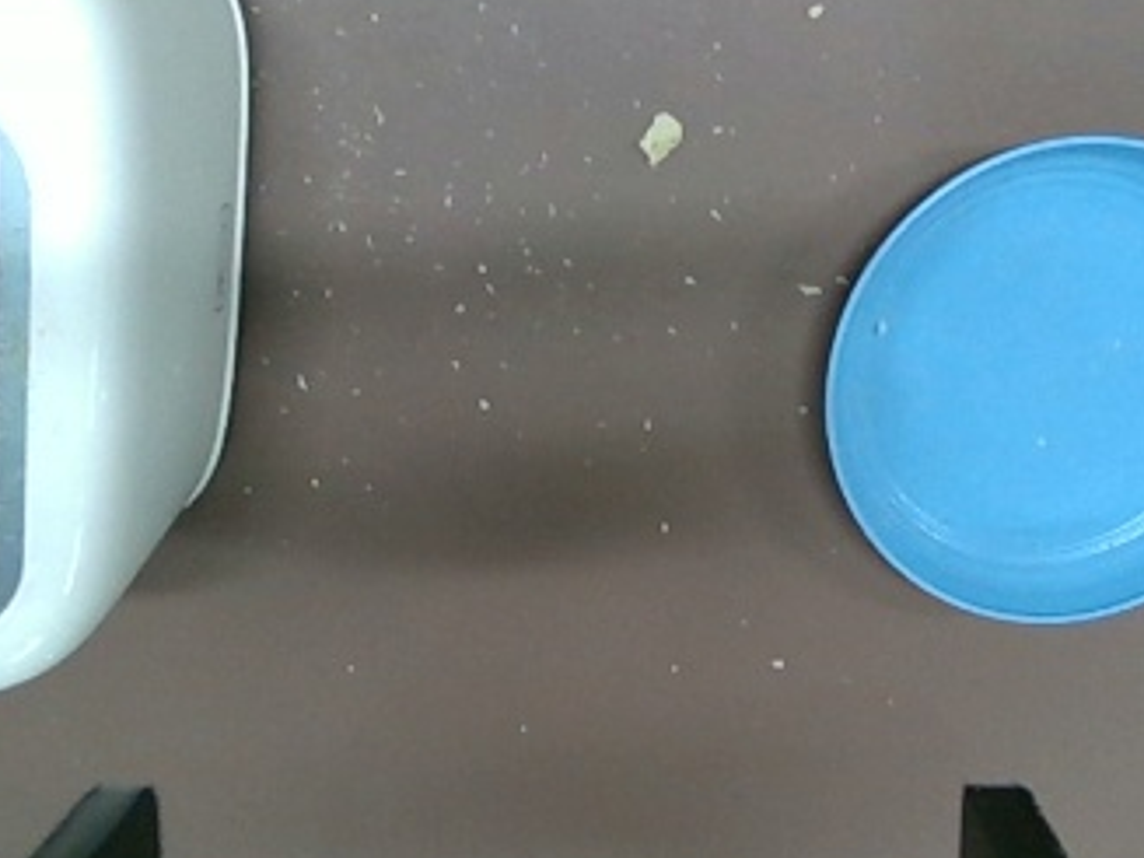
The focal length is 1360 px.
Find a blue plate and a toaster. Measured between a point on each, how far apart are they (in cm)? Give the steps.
Blue plate: pixel (1072, 365), depth ≈ 54.9 cm
Toaster: pixel (5, 43), depth ≈ 33.3 cm
Gap across the image ≈ 34.2 cm
Depth gap = 54.9 − 33.3 = 21.6 cm
Distance = √(gap across the image² + depth gap²) = √(34.2² + 21.6²) = 40.4 cm
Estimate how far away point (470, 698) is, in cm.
56.1
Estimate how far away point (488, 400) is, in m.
0.53
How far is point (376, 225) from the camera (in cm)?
51.4
